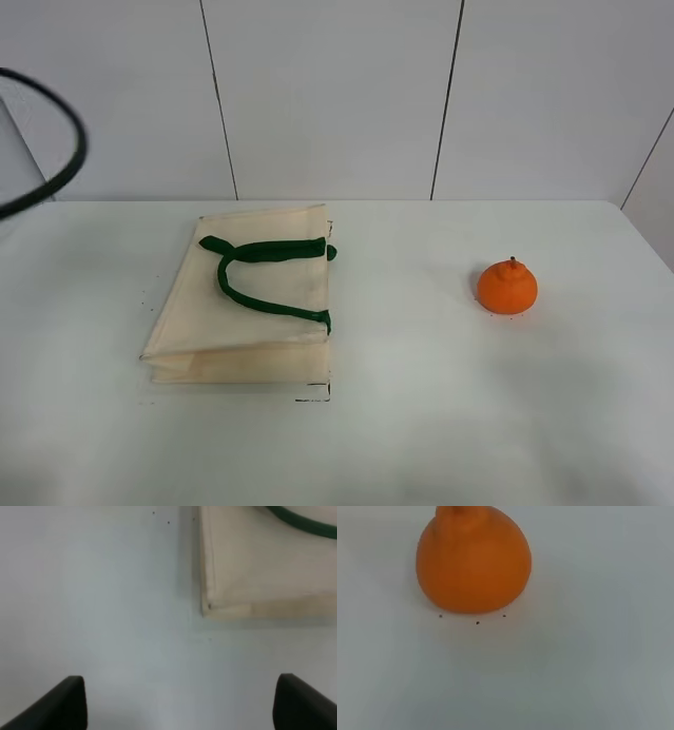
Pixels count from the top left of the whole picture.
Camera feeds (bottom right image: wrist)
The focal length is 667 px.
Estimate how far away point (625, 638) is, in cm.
48.3
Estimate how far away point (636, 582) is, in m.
0.520
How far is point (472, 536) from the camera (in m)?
0.452
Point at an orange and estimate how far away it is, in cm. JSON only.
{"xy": [473, 558], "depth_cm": 45.5}
